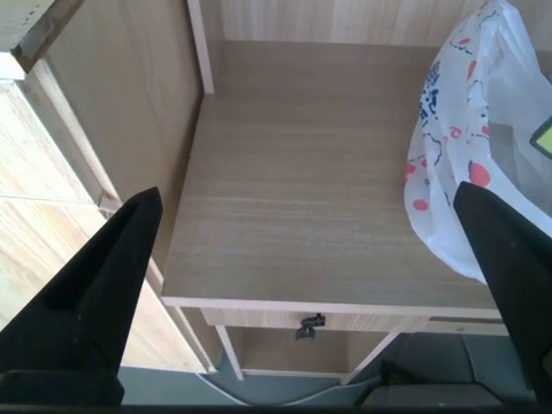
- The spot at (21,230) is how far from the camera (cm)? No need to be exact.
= 37
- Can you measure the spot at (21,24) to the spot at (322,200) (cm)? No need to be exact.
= 33
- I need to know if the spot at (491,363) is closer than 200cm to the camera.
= yes
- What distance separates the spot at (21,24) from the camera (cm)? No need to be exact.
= 22
